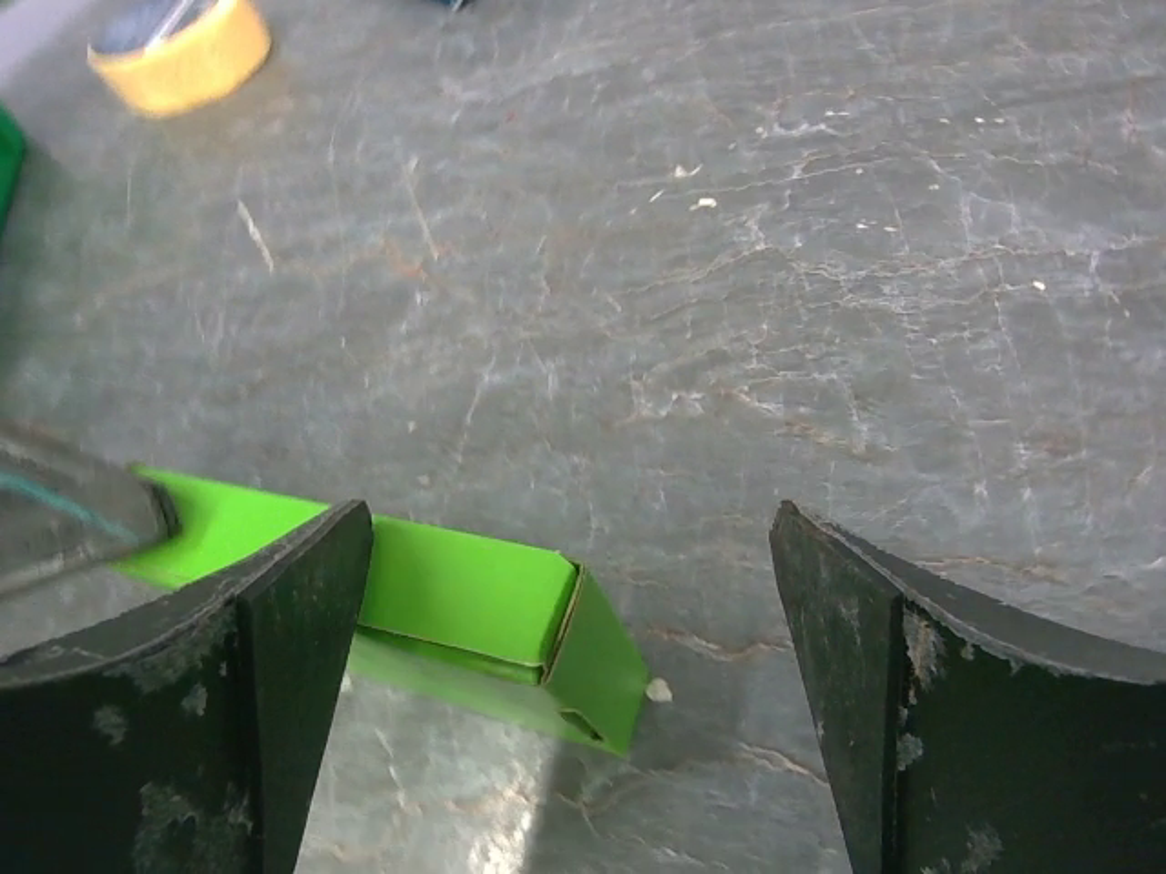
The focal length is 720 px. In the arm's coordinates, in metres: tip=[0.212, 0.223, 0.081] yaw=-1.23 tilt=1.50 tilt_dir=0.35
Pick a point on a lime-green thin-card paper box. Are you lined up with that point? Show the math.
Lime-green thin-card paper box: at (465, 590)
Going straight down, the gripper lands at: (631, 643)
Error right in the image ≈ -0.018 m
Error up in the image ≈ -0.016 m (measured in the arm's xy plane; from this camera angle, the point appears above the landing spot)
Image right, in the arm's axes = (cos(yaw), sin(yaw)) = (cos(-1.23), sin(-1.23)) = (0.334, -0.942)
Image up, in the arm's axes = (-sin(yaw), cos(yaw)) = (0.942, 0.334)
Move = error right * image right + error up * image up = -0.018 * (0.334, -0.942) + (-0.016) * (0.942, 0.334) = (-0.021, 0.012) m
New position = tip + move = (0.212, 0.223) + (-0.021, 0.012) = (0.191, 0.235) m
Length of the move = sqrt((-0.021)^2 + 0.012^2) = 0.024 m
Lined up (within 0.02 m)? 0.024 >= 0.02, so no
